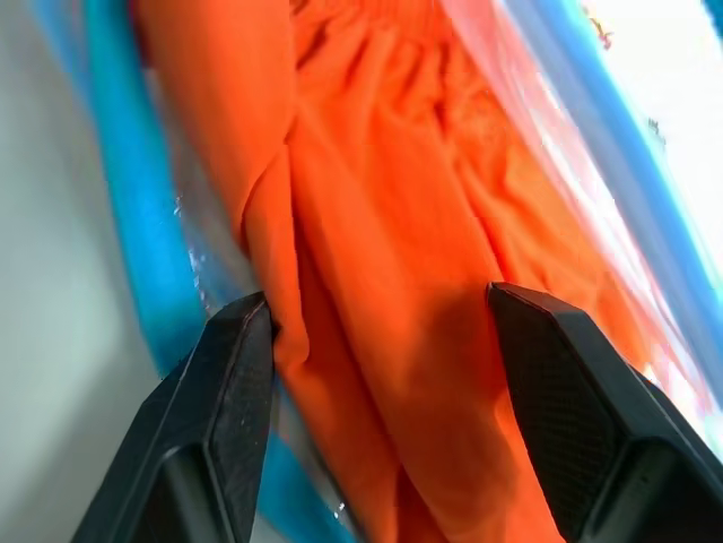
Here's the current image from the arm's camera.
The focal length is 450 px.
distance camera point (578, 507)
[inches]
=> around 2.6 inches
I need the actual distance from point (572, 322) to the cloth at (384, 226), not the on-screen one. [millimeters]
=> around 48 millimeters
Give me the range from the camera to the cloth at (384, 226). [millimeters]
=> around 107 millimeters
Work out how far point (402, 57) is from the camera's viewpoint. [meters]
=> around 0.139 meters
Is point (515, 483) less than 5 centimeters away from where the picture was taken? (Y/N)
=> N
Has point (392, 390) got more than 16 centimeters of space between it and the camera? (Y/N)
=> N
